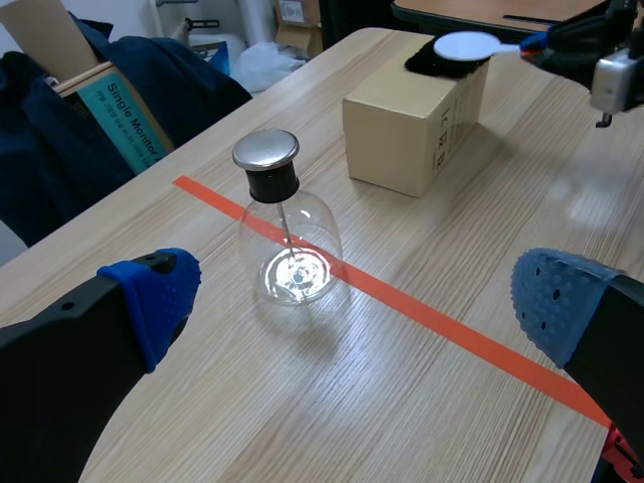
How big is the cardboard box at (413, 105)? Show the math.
Physical size ≈ 16.0 cm
Endpoints: (359, 179), (447, 60)
Apparent size = √((447 − 359)² + (179 − 60)²) = 148 px
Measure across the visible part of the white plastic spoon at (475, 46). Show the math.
Physical size ≈ 9.2 cm
Endpoints: (433, 46), (518, 46)
Apparent size = 518 − 433 = 85 px
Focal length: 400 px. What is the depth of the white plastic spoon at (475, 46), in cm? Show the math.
Distance from the camera = focal length × physical size / apparent size = 400 × 9.2 / 85 = 43.3 cm
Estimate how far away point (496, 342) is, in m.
0.327
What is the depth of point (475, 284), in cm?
36.6
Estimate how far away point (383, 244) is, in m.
0.414
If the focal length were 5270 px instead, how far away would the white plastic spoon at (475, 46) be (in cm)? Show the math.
Distance from the camera = focal length × physical size / apparent size = 5270 × 9.2 / 85 = 570.4 cm
